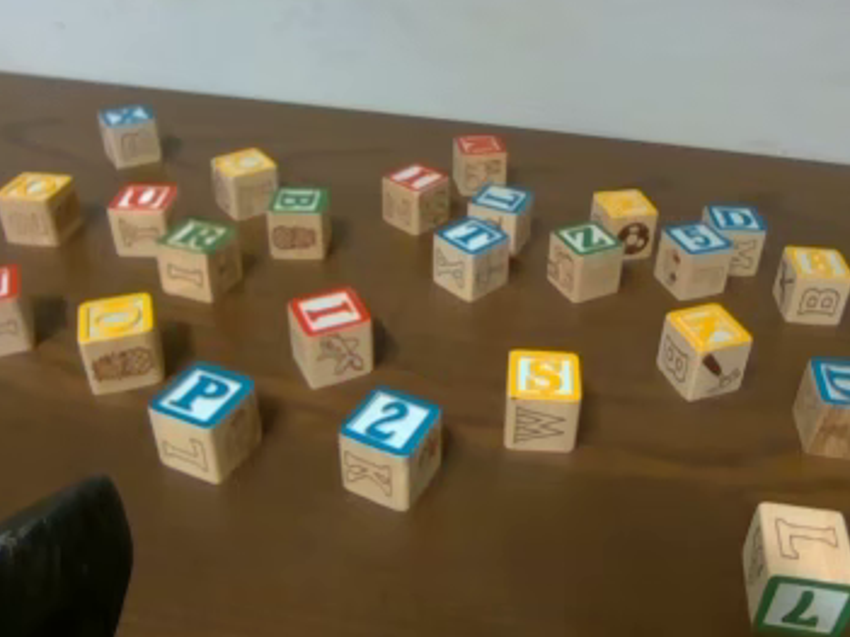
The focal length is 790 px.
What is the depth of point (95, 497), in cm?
8.8
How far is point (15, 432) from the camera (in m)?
0.321
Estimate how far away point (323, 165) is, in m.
0.542
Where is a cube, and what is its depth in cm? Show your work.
Position in the image: (797, 553)
Opposite edges: (797, 636), (807, 510)
Size in the image = √((807 - 797)² + (636 - 510)²) = 126 px
Actual size ≈ 4.1 cm
Distance from the camera = focal length · actual size / size in the image = 790 · 4.1 / 126 = 25.7 cm
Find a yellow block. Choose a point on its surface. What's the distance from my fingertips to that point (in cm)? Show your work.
Where the fingertips would meet: pixel (516, 549), depth ≈ 9.5 cm
Yellow block: pixel (115, 316), depth ≈ 34.0 cm
Forward = object depth - fingertip depth = 34.0 - 9.5 = 24.5 cm
Right of the fingertips ≈ -17.5 cm
Down from the fingertips ≈ -1.1 cm
Distance = √(forward² + right² + down²) = √(24.5² + (-17.5)² + (-1.1)²) = 30.1 cm
